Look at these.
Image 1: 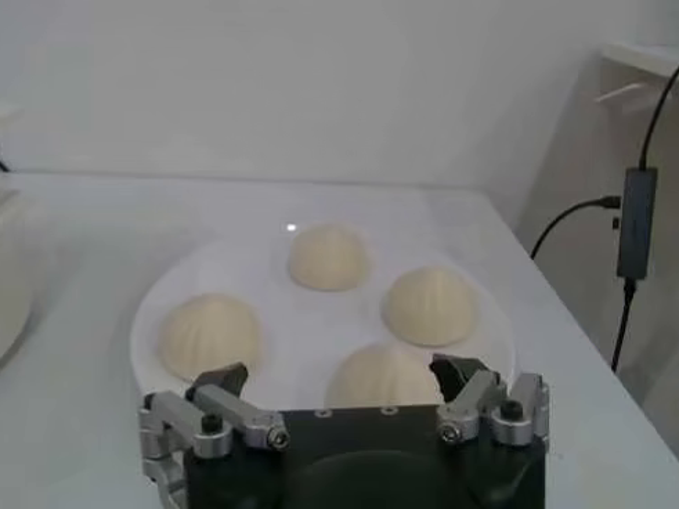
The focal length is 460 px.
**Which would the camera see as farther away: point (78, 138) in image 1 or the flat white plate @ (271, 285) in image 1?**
point (78, 138) in image 1

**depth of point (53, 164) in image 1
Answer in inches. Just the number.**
26.0

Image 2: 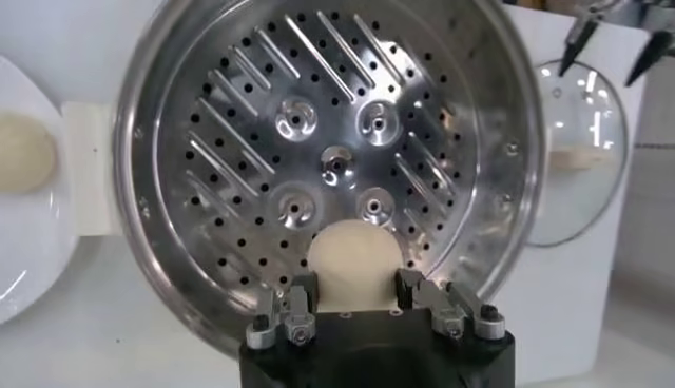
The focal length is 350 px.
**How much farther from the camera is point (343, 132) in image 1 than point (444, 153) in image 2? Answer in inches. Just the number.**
12.9

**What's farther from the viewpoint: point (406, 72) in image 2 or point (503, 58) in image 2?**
point (406, 72) in image 2

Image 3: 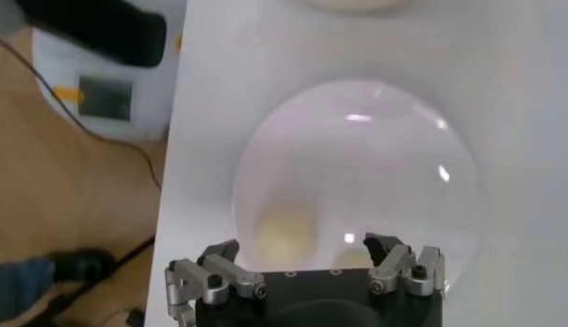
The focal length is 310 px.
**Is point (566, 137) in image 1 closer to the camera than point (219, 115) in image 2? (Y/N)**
N

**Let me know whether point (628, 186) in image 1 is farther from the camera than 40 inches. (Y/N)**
N

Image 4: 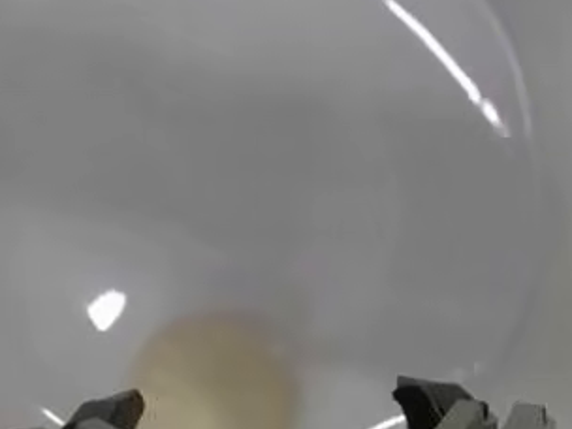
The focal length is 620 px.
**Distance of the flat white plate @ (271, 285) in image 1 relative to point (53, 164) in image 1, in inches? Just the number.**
17.7

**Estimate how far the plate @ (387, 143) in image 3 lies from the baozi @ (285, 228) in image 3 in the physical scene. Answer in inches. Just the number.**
6.9

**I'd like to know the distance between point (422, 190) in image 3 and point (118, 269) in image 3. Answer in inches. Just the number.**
42.5

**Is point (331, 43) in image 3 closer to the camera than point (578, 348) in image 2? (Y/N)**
Y

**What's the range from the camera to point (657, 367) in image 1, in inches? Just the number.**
26.8

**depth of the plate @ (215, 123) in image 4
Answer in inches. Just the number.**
12.2

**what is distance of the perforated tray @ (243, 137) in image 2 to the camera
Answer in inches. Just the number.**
10.7

